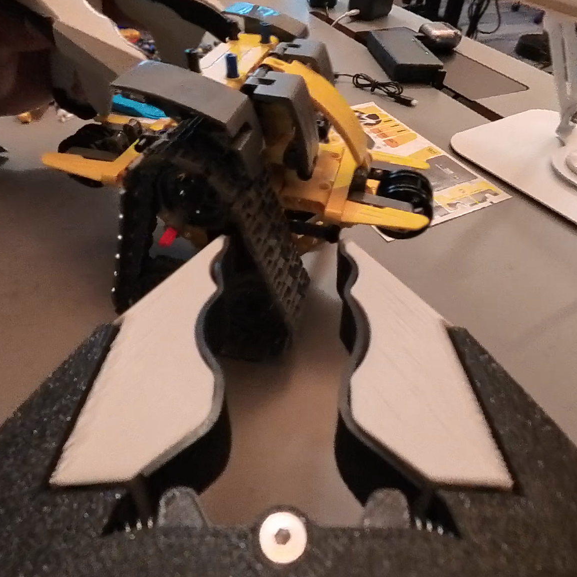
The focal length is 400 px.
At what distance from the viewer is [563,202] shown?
0.318m

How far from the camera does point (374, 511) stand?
5.9 centimetres

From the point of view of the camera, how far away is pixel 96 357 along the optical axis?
8.5 cm

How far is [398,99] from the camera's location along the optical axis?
17.25 inches

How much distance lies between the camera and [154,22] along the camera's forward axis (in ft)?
0.839

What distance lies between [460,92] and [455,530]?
0.518 metres

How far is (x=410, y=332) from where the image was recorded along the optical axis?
9.2cm

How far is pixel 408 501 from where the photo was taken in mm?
66

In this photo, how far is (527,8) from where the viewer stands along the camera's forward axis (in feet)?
11.263

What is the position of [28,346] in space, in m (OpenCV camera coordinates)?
(-0.137, 0.031, 0.215)

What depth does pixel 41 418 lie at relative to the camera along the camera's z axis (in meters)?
0.072

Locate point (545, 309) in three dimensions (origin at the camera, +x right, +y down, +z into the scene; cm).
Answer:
(15.9, 1.3, 24.7)

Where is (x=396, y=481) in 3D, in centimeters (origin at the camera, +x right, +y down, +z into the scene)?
(1.8, 3.2, 6.8)
